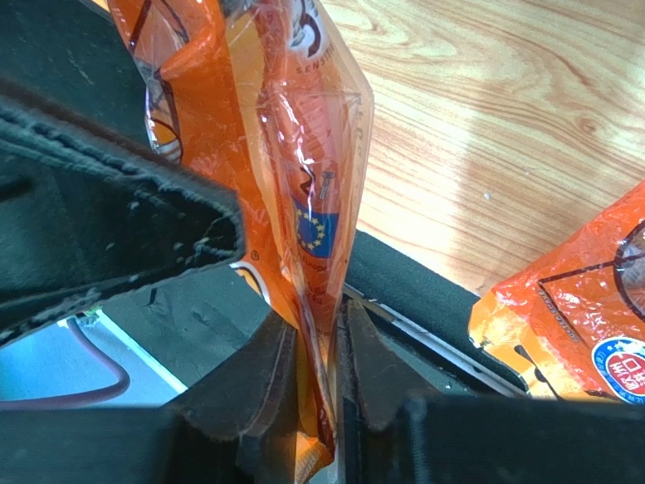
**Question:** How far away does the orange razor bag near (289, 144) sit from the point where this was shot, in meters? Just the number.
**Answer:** 0.110

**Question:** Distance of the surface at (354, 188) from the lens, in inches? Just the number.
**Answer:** 4.9

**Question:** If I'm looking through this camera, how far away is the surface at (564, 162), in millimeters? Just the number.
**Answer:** 183

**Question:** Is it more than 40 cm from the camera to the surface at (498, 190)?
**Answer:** no

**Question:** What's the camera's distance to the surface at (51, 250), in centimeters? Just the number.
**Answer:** 7.9

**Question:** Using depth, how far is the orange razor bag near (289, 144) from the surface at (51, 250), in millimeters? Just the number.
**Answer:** 50

